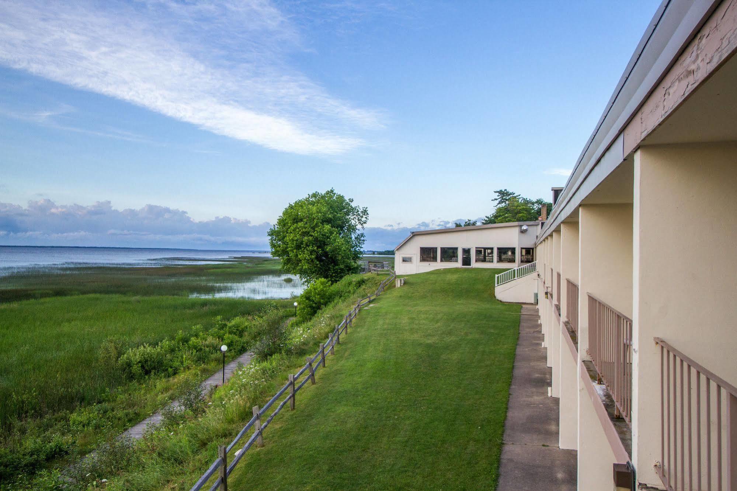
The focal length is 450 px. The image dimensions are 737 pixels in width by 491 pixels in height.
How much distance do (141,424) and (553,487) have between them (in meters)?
13.6

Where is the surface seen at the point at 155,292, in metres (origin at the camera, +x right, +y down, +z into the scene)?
(-21.30, 4.69, 45.22)

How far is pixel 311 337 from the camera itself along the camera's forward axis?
20.9 metres

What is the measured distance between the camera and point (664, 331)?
287 centimetres

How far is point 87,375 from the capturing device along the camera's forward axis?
63.8 feet

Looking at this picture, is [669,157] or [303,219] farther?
[303,219]

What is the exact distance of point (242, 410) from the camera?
11938mm

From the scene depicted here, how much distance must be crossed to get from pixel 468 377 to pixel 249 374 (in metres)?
7.44

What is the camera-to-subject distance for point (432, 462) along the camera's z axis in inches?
344

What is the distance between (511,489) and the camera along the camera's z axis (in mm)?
7777

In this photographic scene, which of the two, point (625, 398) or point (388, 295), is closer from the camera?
point (625, 398)

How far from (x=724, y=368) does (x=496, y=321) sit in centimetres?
1990

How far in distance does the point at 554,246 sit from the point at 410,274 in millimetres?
30032

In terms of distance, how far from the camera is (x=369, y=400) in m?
11.9

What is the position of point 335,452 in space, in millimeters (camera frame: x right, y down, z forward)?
(-670, 4176, 9156)

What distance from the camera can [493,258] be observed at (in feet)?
126

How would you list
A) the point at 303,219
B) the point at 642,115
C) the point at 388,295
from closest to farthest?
the point at 642,115
the point at 388,295
the point at 303,219

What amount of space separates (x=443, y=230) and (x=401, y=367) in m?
26.6

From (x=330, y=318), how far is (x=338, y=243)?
17.0 m

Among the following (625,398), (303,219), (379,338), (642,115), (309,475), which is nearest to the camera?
(642,115)

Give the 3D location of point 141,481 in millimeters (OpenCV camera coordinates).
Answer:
(-4710, 4890, 9383)

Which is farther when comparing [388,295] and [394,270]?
[394,270]

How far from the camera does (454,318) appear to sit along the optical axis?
22.6 meters
